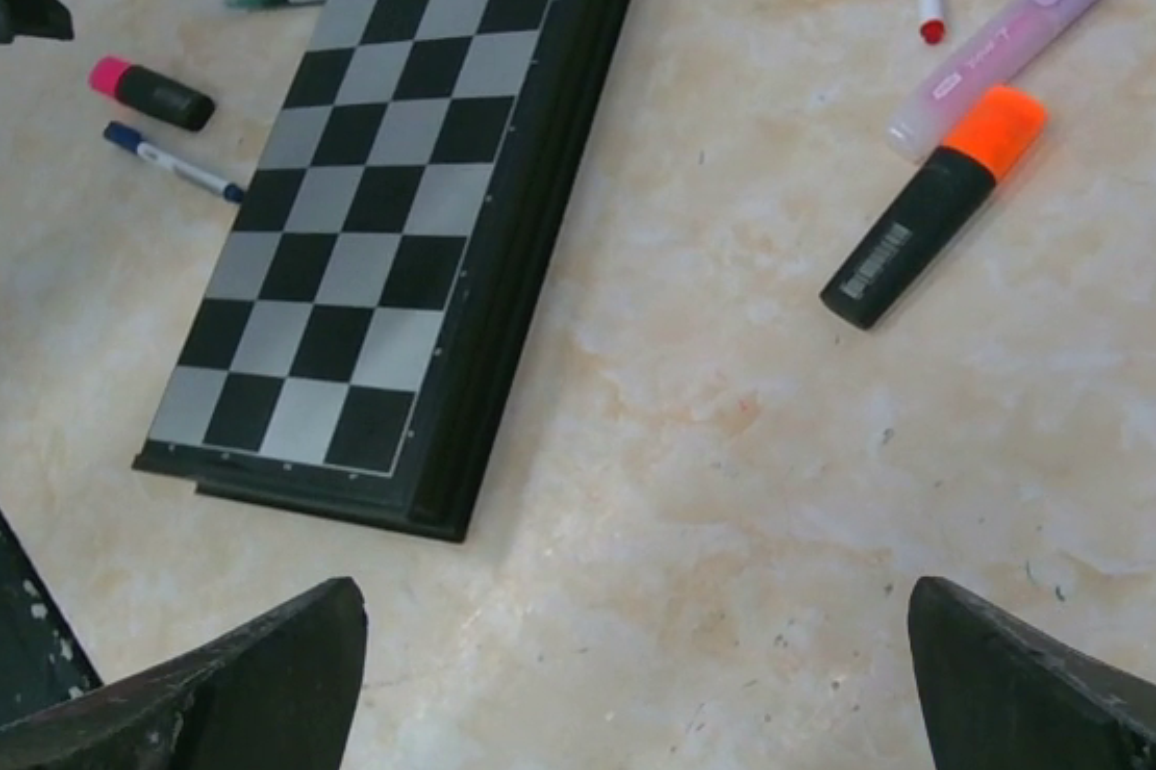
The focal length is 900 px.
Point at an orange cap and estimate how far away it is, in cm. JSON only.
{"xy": [994, 136], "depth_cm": 33.4}
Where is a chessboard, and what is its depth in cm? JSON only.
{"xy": [338, 386], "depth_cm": 37.5}
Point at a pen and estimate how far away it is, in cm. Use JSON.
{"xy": [117, 132], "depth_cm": 54.2}
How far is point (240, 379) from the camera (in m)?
0.396
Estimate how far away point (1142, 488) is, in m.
0.291
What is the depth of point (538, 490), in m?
0.370
